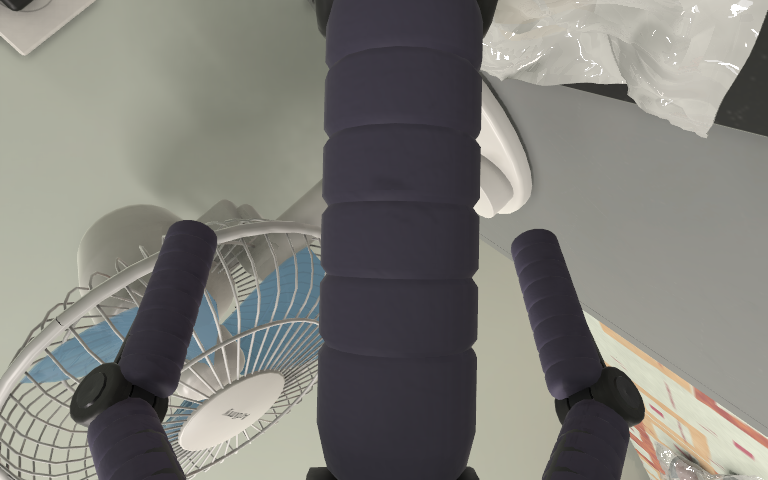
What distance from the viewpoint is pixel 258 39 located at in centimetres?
48.9

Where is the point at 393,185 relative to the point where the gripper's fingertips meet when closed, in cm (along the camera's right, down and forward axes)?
(0.4, 1.6, -9.1)

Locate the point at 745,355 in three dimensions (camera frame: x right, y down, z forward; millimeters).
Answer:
(212, 68, 299)

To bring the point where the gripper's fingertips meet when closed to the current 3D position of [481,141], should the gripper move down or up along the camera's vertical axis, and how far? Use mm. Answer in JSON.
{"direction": "up", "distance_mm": 45}

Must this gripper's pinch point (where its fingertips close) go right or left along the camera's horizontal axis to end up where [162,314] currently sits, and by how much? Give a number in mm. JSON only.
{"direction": "left", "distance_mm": 50}

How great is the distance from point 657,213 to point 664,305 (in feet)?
0.335

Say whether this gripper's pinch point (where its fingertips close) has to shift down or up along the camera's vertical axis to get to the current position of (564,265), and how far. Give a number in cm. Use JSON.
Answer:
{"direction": "down", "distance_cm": 2.7}

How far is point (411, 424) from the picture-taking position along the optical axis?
0.038 metres

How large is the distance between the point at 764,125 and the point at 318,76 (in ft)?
1.452

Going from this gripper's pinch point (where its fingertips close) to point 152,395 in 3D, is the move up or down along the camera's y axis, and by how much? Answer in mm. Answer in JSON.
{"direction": "down", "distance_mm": 56}

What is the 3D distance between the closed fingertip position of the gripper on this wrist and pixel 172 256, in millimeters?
58

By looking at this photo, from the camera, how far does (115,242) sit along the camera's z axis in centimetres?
37.5

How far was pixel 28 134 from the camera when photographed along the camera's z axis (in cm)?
43.6

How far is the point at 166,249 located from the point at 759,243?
0.771ft

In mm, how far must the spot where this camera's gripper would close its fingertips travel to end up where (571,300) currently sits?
63

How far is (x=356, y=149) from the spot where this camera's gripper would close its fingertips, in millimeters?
91

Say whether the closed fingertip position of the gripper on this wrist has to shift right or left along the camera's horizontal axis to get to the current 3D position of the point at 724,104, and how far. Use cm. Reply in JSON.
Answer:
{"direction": "right", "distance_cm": 10.9}

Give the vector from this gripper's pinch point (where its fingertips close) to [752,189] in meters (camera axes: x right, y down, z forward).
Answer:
(0.148, 0.001, 0.071)

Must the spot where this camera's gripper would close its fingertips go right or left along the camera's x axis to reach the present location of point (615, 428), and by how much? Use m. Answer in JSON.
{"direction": "right", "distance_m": 0.053}

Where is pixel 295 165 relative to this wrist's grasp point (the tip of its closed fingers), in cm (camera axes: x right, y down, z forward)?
(-9.4, -6.2, 43.2)
